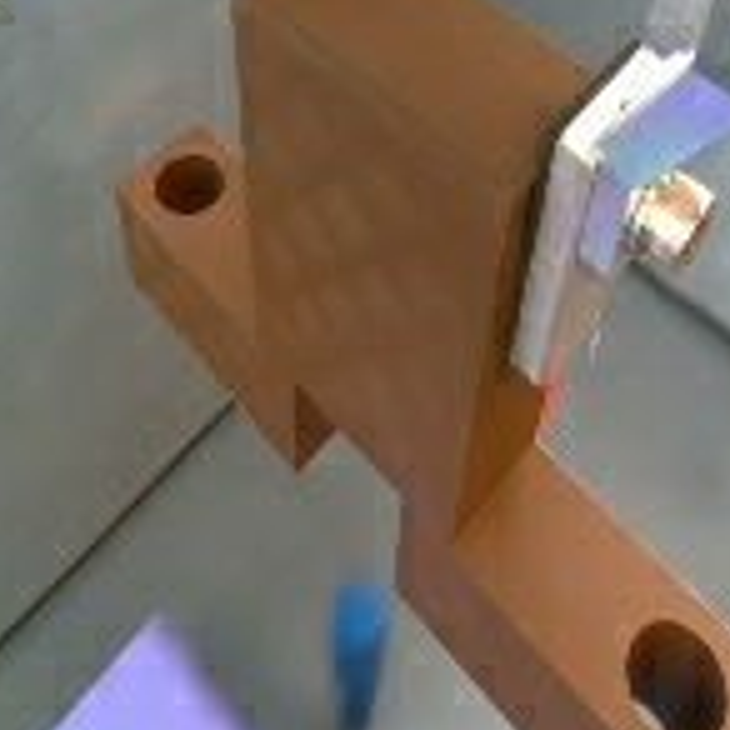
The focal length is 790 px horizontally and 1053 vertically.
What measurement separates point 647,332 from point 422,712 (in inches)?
9.56

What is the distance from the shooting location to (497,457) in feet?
0.551

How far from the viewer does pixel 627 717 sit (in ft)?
0.507

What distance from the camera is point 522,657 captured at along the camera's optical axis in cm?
16.6

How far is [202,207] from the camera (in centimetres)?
24.4

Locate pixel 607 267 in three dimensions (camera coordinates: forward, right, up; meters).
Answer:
(0.113, 0.035, 0.011)

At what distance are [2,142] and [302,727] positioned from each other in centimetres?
26.7

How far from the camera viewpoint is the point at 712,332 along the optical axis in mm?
510

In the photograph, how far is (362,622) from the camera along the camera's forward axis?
0.309m

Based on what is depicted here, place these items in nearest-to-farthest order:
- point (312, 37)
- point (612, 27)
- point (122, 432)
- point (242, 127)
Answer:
point (312, 37) < point (242, 127) < point (122, 432) < point (612, 27)

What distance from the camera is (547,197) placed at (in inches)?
4.65

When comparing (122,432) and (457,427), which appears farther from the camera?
(122,432)

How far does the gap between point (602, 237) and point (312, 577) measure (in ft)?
1.105

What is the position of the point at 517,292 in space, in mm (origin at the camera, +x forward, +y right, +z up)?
(131, 25, 9)

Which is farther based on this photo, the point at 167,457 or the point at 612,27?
the point at 612,27

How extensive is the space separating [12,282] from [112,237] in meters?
0.056

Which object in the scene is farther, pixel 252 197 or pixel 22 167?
pixel 22 167

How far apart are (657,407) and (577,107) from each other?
1.304ft

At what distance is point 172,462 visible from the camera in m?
0.458

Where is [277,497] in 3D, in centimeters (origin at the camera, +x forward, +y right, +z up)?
(45.0, -5.0, -5.7)

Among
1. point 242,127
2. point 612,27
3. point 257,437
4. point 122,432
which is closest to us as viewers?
point 242,127

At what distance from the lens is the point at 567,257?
119 millimetres

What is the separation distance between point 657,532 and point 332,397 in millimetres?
321
